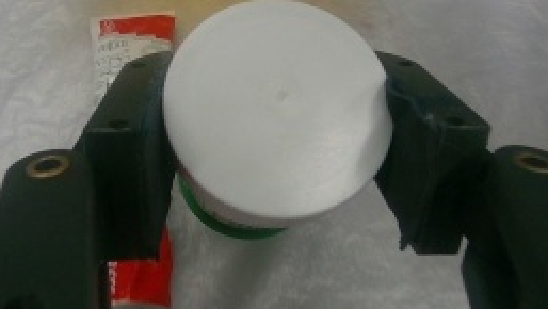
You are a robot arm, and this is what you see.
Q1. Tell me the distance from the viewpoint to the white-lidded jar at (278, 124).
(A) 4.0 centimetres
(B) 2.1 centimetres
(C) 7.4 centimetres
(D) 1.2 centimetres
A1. C

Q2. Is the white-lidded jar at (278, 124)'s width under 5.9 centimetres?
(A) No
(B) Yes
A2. B

